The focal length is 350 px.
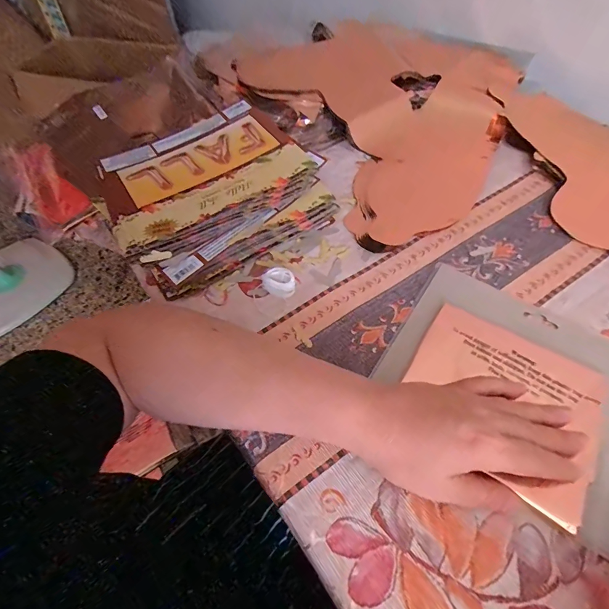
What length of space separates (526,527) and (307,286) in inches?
9.70

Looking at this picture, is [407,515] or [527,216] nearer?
[407,515]

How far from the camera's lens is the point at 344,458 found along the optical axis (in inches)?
10.36

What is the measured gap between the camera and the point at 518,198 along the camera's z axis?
397 mm

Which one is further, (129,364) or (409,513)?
(129,364)

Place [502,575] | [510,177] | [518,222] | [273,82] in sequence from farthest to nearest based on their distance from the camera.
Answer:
[273,82] → [510,177] → [518,222] → [502,575]

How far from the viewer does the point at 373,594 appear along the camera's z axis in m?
0.22

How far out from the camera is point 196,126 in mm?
412

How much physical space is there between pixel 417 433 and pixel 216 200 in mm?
279

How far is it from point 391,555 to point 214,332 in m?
0.20

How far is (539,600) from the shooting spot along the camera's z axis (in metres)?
0.21

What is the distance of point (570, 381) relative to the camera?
28.1 centimetres

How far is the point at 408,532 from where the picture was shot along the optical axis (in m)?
0.23

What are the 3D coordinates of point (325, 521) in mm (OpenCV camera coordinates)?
(14, 149, 241)

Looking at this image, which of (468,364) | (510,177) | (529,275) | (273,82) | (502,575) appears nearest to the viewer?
(502,575)

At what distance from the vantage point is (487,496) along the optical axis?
0.23 metres

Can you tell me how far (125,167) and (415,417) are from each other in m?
0.39

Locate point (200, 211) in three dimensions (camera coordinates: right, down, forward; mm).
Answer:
(-104, -93, 348)

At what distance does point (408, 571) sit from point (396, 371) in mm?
134

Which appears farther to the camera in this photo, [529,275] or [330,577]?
[529,275]

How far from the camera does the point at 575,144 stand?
420mm

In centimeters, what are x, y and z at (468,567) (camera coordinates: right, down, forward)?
(10.5, 16.7, 22.4)

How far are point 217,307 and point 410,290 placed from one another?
18.6 centimetres
